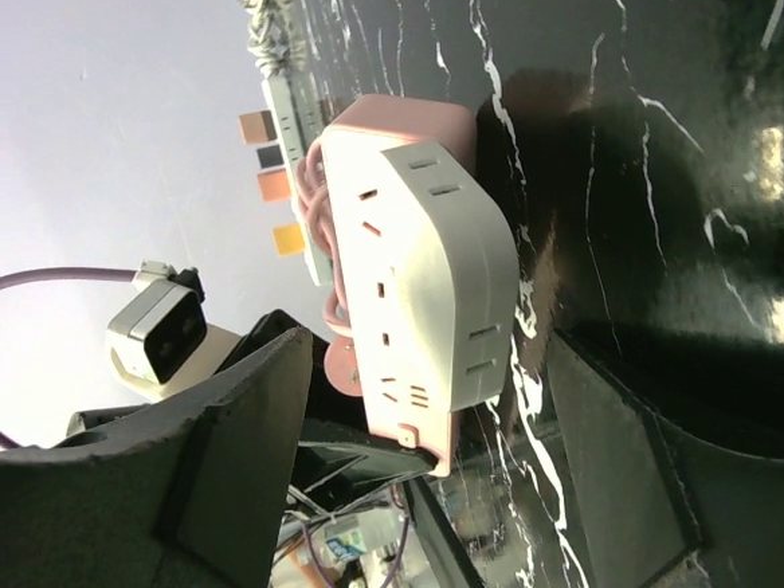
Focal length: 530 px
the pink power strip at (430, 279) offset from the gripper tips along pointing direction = 0.006 meters
